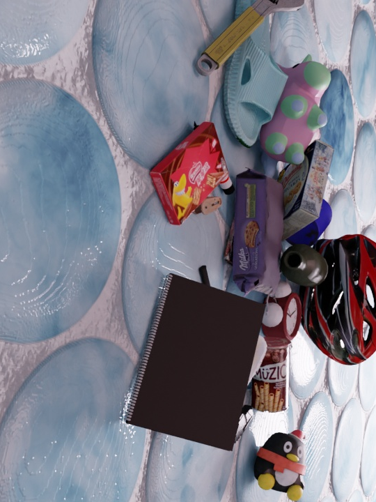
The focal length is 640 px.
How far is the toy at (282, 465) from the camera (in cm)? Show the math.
Edge pixels: (295, 429), (295, 500)
Physical span: about 13.1 cm
Apparent span = 500 - 429 = 71 px
Distance from the camera = focal length * physical span / apparent span = 640 * 13.1 / 71 = 118.1 cm
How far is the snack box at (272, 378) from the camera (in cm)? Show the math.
Edge pixels: (269, 345), (269, 412)
Physical span: about 12.0 cm
Apparent span = 412 - 345 = 67 px
Distance from the camera = focal length * physical span / apparent span = 640 * 12.0 / 67 = 114.6 cm
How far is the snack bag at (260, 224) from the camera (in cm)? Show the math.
Edge pixels: (252, 170), (247, 293)
Physical span: about 20.4 cm
Apparent span = sqrt((252 - 247)^2 + (293 - 170)^2) = 123 px
Distance from the camera = focal length * physical span / apparent span = 640 * 20.4 / 123 = 106.1 cm
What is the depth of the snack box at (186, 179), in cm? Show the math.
Edge pixels: (204, 121), (233, 191)
Physical span: about 10.6 cm
Apparent span = sqrt((233 - 204)^2 + (191 - 121)^2) = 76 px
Distance from the camera = focal length * physical span / apparent span = 640 * 10.6 / 76 = 89.3 cm
